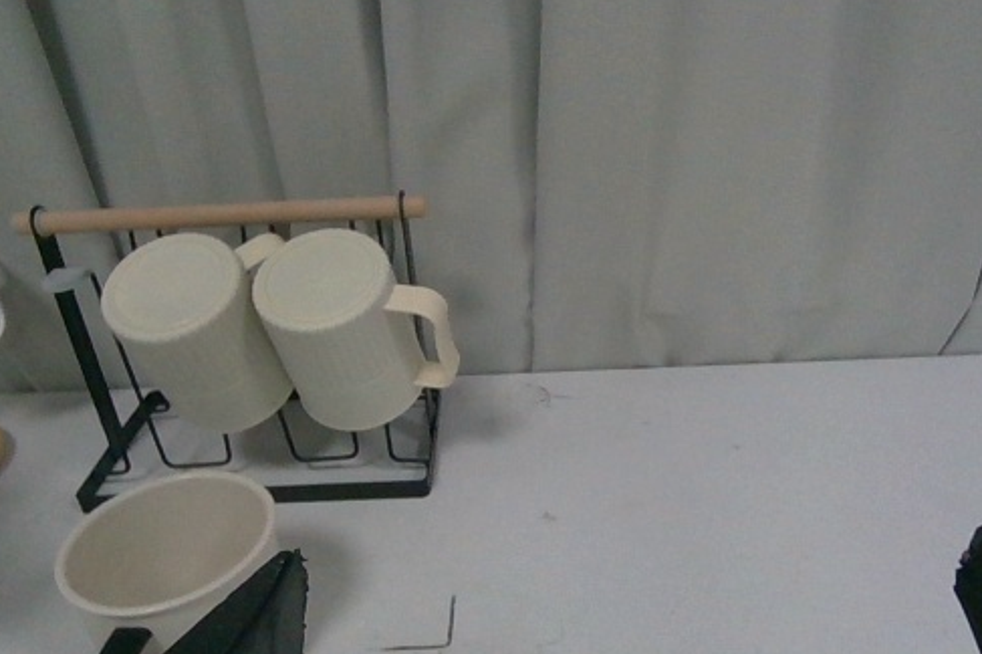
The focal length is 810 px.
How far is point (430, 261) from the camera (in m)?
0.569
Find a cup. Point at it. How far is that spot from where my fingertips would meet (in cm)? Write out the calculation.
Where the fingertips would meet: at (598, 555), depth ~ 10.0 cm
Cup: at (164, 543), depth ~ 40.4 cm
Forward = object depth - fingertip depth = 40.4 - 10.0 = 30.4 cm
Right of the fingertips ~ -19.6 cm
Down from the fingertips ~ 6.3 cm
Straight-line distance = sqrt(forward**2 + right**2 + down**2) = sqrt(30.4**2 + (-19.6)**2 + 6.3**2) = 36.7 cm
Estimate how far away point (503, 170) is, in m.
0.535
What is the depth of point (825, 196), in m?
0.545
